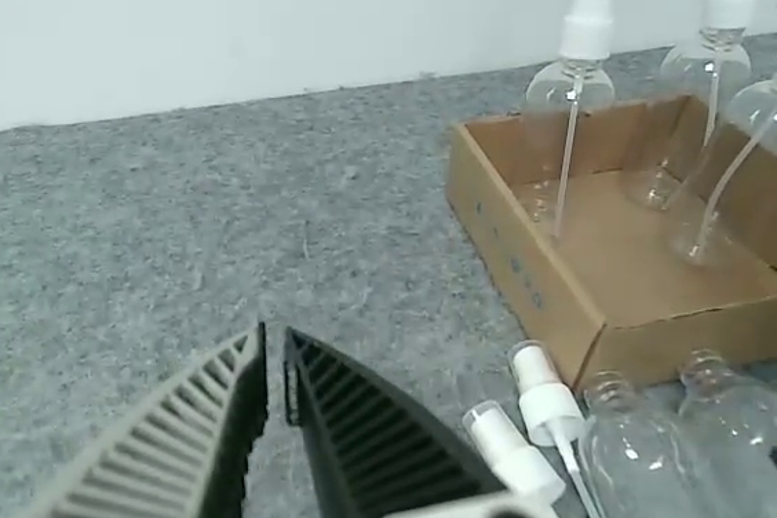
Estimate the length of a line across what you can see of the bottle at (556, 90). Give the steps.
True size ≈ 3.5 cm
Edges: (532, 81), (599, 108)
Apparent size = √((599 - 532)² + (108 - 81)²) = 72 px
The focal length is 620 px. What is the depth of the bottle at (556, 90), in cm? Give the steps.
Depth = focal length × true size / apparent size = 620 × 3.5 / 72 = 30.1 cm
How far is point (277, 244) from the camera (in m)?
0.358
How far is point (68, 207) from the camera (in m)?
0.385
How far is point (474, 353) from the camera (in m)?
0.298
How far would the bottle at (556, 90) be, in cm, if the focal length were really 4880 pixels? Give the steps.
Depth = focal length × true size / apparent size = 4880 × 3.5 / 72 = 237.2 cm
